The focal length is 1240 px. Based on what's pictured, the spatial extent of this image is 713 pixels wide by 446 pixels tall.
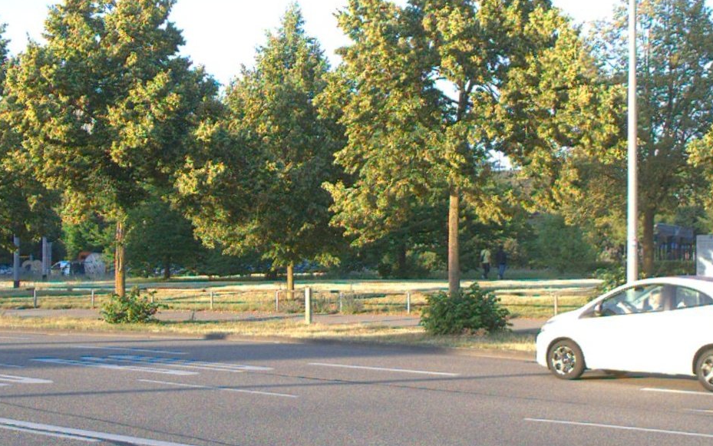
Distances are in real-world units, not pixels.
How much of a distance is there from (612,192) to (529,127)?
22.4 feet

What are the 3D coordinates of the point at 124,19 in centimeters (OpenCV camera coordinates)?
(-607, -509, 3217)

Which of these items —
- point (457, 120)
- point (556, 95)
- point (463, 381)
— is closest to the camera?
point (463, 381)

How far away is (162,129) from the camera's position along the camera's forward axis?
105ft

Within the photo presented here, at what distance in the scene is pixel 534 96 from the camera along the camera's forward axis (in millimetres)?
25975

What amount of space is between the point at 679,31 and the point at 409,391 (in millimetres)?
19301

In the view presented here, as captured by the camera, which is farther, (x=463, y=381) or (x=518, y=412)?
(x=463, y=381)

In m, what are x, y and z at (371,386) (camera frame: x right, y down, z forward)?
(0.19, 2.10, 16.73)

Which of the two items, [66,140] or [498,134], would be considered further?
[66,140]

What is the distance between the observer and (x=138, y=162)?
103ft

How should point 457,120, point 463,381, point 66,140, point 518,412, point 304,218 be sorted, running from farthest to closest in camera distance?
point 304,218 > point 66,140 > point 457,120 > point 463,381 > point 518,412

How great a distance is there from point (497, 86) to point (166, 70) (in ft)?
32.7

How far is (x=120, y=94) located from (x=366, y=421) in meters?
21.4

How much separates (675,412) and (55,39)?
23.2 m

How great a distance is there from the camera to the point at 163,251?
253ft

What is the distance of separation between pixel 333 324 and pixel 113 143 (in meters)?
7.19

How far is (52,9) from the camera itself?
109 ft

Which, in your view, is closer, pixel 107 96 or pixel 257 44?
pixel 107 96

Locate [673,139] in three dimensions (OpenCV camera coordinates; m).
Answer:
(7.56, -1.91, 30.94)

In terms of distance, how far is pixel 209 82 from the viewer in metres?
33.7

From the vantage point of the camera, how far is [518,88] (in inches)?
1017

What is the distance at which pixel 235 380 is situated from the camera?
56.7 feet

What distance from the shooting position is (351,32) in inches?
1025
